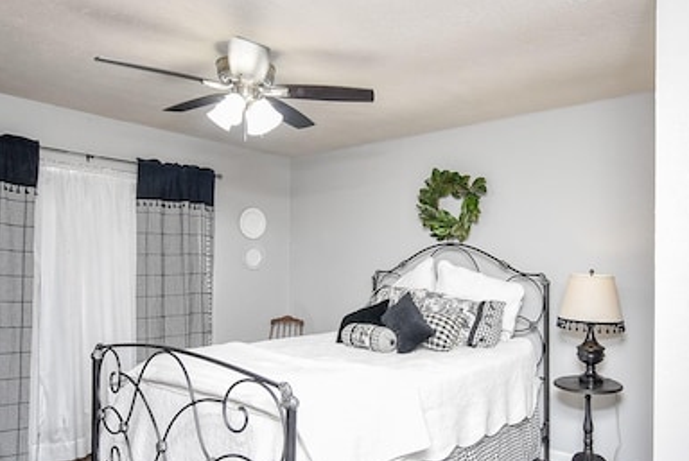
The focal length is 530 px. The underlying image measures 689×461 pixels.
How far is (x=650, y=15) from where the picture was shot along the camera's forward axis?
7.70 ft

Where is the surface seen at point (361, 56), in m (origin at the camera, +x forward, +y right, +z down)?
(3.08, 0.12, -0.97)

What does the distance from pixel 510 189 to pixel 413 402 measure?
2260 mm

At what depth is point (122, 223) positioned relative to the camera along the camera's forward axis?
463 cm

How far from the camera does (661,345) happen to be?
189cm

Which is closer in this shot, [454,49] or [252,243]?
[454,49]

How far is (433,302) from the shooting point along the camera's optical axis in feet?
11.8

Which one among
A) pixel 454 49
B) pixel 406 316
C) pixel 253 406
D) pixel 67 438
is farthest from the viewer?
pixel 67 438

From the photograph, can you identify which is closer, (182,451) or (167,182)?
(182,451)

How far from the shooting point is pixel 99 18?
280 cm

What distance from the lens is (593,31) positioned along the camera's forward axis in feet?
8.38

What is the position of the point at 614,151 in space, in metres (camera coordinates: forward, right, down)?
(3.51, 1.90, -0.56)

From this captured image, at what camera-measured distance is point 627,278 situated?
3.40 metres

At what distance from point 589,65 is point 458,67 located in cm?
77

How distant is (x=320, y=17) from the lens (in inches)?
103

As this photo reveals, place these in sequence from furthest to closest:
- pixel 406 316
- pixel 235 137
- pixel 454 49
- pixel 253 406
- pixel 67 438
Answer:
pixel 235 137 > pixel 67 438 > pixel 406 316 > pixel 454 49 > pixel 253 406

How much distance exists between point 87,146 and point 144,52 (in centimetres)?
163

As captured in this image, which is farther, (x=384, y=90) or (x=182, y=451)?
(x=384, y=90)

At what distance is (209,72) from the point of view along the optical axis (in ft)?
11.3

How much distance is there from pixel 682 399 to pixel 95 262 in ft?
13.7

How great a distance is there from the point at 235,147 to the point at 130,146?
1.00m

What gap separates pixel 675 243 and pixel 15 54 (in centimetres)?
358

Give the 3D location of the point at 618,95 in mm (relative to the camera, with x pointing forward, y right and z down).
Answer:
(3481, 1901, -934)
